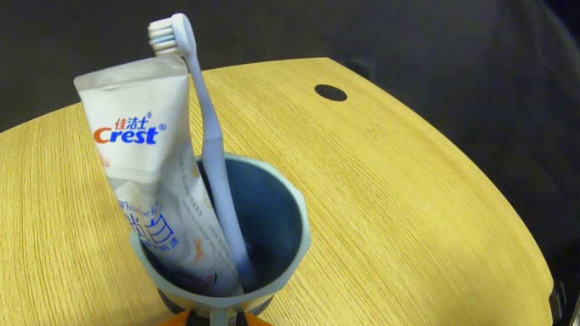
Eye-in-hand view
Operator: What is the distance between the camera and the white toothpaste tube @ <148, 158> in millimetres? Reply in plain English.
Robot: Maybe 87 mm.
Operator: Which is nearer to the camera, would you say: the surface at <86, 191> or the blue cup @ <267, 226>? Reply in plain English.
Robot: The blue cup @ <267, 226> sits closer.
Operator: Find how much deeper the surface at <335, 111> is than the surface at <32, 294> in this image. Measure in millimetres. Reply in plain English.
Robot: Depth difference is 336 mm.
